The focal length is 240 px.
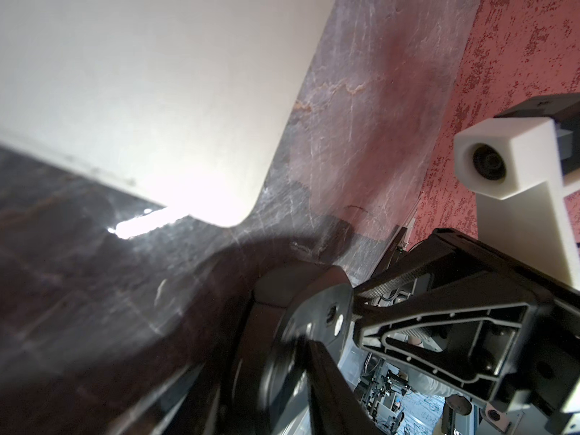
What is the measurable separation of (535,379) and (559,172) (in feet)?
0.323

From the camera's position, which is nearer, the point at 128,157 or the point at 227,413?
the point at 128,157

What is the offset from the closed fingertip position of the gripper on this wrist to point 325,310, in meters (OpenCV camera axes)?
(0.023, -0.013, 0.010)

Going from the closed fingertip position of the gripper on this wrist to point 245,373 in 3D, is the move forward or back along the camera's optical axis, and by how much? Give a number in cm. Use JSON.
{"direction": "back", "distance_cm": 2.1}

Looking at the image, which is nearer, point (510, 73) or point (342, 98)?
point (342, 98)

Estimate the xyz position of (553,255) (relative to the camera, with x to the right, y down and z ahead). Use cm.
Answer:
(14.0, 1.9, 14.4)

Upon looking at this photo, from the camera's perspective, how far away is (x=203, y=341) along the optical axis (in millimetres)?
87

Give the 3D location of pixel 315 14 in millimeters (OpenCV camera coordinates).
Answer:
(7, -55, 71)

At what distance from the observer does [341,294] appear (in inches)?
4.59

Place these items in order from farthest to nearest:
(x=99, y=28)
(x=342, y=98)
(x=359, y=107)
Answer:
(x=359, y=107), (x=342, y=98), (x=99, y=28)

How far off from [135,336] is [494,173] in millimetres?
175

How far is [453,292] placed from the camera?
0.446ft

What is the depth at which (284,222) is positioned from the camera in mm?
112

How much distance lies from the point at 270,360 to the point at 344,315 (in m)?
0.060

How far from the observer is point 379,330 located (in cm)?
13.6

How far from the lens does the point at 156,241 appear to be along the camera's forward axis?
0.059 metres

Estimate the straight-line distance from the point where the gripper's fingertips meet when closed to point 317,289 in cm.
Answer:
3.0

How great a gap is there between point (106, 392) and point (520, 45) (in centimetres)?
77.0

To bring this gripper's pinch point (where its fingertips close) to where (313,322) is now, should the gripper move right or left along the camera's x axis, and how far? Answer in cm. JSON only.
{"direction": "right", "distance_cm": 1.7}

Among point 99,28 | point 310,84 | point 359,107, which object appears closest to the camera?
point 99,28

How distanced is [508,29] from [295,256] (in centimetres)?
68.8

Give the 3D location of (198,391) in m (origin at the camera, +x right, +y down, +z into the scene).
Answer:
(-0.026, 0.046, 0.068)

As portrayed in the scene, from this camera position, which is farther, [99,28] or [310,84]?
[310,84]

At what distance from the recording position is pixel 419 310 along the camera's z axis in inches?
5.22

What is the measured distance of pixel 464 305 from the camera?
129 mm

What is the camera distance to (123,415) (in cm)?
6.6
